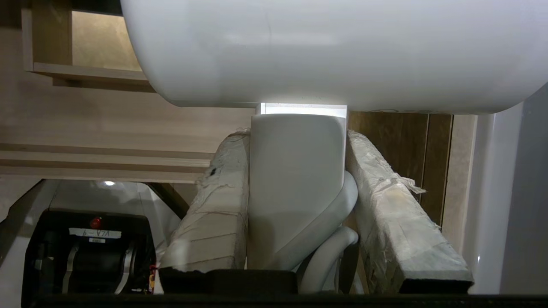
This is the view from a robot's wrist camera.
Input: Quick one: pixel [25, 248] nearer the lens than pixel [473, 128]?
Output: Nope.
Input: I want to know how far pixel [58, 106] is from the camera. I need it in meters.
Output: Around 0.650m.
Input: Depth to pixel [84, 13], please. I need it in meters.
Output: Around 0.677m.
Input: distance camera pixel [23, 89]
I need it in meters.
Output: Around 0.634m.
